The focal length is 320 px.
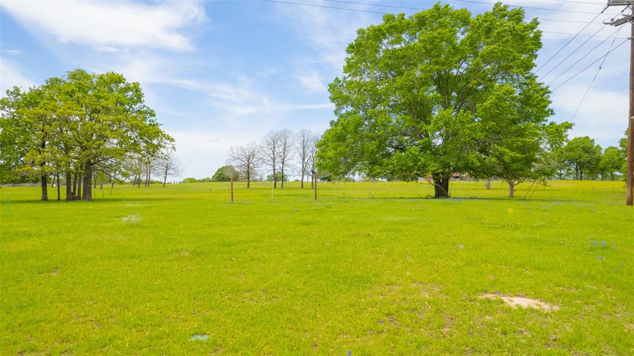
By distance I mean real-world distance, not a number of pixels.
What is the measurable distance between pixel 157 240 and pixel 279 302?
7.39 m

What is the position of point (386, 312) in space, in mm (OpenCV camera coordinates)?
(1202, 2340, 5488)

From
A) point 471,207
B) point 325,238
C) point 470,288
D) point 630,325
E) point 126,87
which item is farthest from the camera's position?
point 126,87

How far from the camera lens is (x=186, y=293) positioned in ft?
21.1

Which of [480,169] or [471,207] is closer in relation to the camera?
[471,207]

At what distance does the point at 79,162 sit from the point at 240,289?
1351 inches

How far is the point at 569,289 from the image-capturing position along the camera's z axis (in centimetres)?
638

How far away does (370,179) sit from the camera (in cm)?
2939

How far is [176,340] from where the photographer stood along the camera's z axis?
15.4 ft

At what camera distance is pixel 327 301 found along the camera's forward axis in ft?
19.6

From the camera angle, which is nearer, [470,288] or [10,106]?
[470,288]

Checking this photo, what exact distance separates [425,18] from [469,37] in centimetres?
471

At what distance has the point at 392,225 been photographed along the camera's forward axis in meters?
13.4

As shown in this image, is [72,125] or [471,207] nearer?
[471,207]

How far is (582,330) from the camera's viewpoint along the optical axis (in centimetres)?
477

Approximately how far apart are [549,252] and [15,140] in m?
46.8

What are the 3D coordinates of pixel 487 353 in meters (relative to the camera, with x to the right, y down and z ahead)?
(2.32, 2.39, 4.31)

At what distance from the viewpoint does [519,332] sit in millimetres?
4809

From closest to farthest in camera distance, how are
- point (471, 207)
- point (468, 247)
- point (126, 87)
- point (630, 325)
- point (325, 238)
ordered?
point (630, 325) → point (468, 247) → point (325, 238) → point (471, 207) → point (126, 87)

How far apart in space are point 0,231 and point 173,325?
542 inches

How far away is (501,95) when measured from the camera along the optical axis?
912 inches

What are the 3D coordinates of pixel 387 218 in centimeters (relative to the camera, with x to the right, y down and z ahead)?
(335, 194, 1501)

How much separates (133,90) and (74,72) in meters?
8.12
